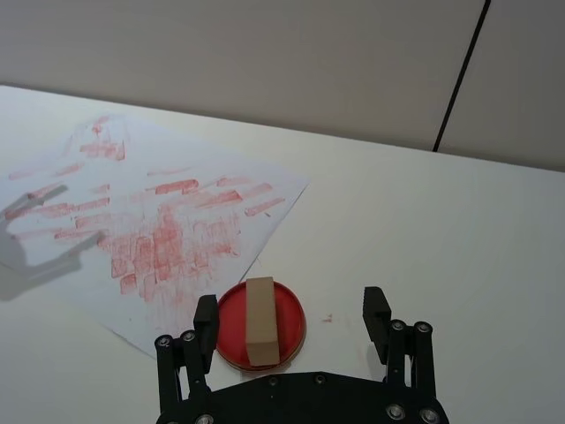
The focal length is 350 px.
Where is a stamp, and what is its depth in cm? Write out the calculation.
Pixel: (259, 320)
Edge pixels: (257, 277), (263, 364)
Span in the image = √((263 − 257)² + (364 − 277)²) = 87 px
Physical span ≈ 5.3 cm
Depth = focal length × physical span / span in the image = 350 × 5.3 / 87 = 21.3 cm
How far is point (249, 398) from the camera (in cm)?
10.6
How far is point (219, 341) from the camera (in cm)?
23.2
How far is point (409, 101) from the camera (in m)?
0.338
